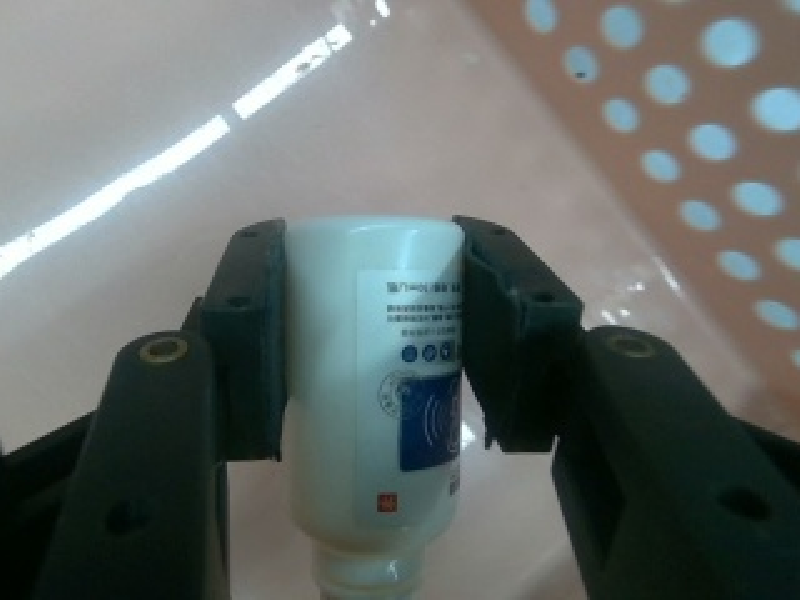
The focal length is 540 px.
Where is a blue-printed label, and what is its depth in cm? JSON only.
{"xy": [376, 401], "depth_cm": 9.2}
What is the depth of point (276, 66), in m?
0.14
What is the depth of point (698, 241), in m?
0.13
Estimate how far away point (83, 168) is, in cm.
13.8
